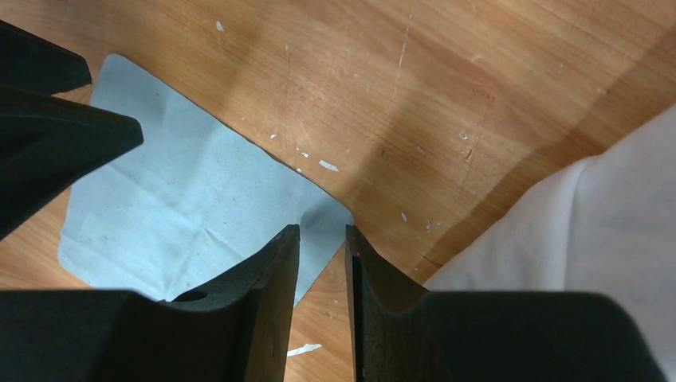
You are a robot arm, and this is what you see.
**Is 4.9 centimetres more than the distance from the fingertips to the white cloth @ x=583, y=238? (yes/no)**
No.

